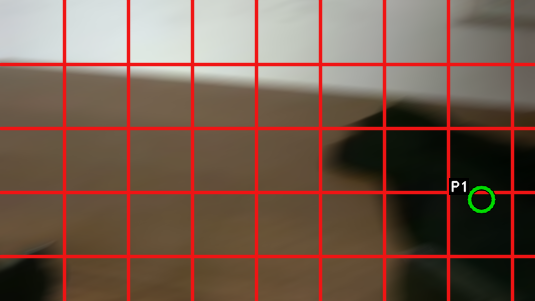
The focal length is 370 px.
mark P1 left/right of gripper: Right.
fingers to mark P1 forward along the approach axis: 244 millimeters.
